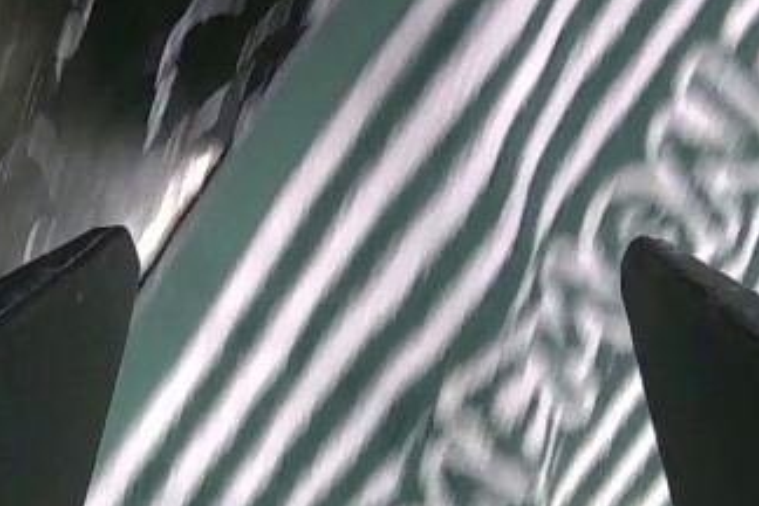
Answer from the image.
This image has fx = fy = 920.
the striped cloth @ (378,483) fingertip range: 13.3 centimetres
